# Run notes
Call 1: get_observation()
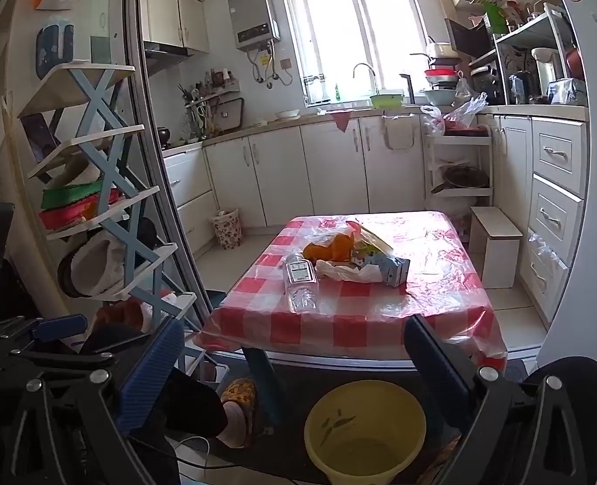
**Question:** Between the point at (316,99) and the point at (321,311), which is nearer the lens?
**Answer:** The point at (321,311).

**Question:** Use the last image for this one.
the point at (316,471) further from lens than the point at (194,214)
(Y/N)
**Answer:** N.

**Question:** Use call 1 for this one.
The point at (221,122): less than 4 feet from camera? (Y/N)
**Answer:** N.

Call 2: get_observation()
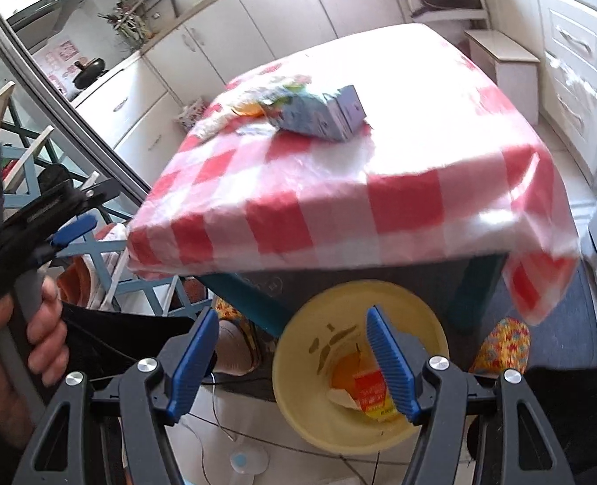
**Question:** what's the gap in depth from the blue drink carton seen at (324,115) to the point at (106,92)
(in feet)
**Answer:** About 2.6 feet.

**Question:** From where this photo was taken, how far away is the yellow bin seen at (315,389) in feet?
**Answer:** About 1.3 feet.

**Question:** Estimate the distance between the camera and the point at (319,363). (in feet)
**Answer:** About 1.3 feet.

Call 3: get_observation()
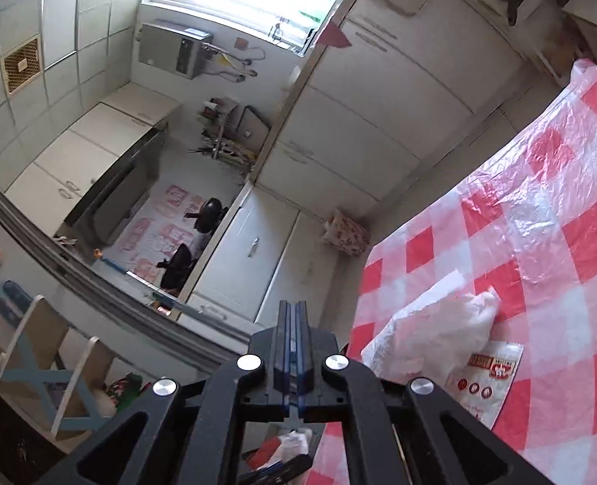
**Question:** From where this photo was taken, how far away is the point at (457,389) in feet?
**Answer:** About 0.6 feet.

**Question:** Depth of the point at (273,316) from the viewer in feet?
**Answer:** About 4.3 feet.

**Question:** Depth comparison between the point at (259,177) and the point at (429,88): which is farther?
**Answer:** The point at (259,177).

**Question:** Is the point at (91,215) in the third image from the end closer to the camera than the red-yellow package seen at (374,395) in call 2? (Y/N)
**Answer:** N.

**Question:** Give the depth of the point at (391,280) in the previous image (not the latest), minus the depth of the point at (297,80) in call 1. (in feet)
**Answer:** -4.3 feet.

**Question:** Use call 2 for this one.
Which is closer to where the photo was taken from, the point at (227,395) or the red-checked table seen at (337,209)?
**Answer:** The red-checked table seen at (337,209).

